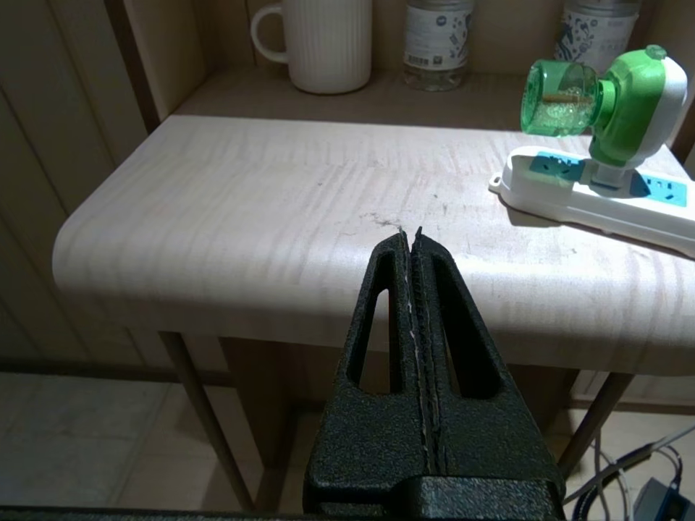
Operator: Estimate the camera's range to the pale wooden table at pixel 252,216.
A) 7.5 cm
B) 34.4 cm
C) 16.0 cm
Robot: B
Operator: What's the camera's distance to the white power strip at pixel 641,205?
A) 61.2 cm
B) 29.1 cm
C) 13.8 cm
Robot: B
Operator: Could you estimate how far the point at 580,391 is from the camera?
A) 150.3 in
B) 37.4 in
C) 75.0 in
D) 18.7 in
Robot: B
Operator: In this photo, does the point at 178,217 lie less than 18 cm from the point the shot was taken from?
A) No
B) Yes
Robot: A
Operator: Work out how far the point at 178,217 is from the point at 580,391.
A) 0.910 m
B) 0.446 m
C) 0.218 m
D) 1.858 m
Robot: A
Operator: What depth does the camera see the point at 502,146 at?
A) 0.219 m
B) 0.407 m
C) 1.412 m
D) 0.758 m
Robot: B
